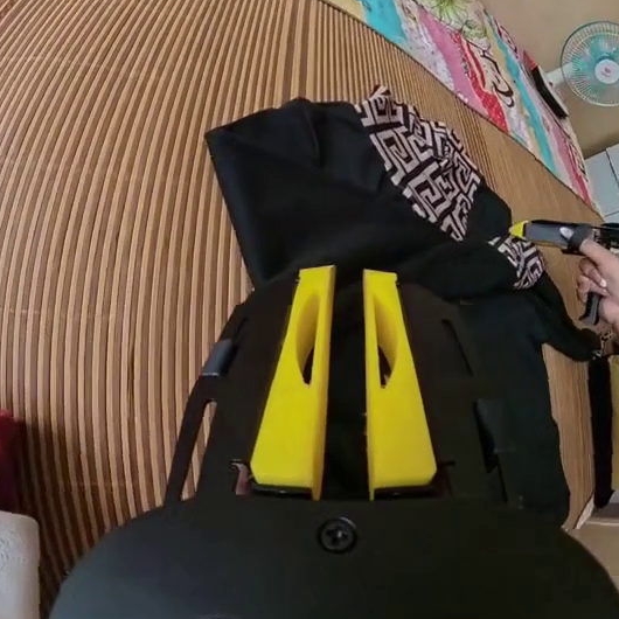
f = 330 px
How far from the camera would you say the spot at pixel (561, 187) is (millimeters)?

661 mm

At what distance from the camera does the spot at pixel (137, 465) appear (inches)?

6.3 in

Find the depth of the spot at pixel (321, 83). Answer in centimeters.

27.8 cm

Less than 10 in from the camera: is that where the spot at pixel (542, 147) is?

No

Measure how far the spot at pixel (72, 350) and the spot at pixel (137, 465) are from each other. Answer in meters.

0.070 m

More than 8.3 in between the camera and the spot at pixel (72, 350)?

No

